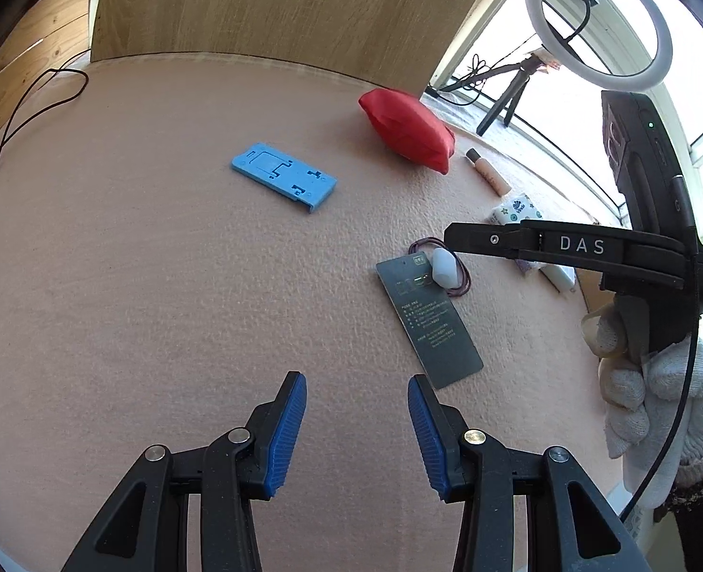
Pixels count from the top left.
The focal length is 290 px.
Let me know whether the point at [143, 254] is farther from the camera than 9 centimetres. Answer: yes
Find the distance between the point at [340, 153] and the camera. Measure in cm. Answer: I'd estimate 24.3 centimetres.
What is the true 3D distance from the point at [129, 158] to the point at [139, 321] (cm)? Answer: Straight line: 14.1 centimetres.
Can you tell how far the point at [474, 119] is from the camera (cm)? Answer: The depth is 43.0 centimetres.
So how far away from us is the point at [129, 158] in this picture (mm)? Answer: Close to 167 millimetres.
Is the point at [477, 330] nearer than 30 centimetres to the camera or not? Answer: yes
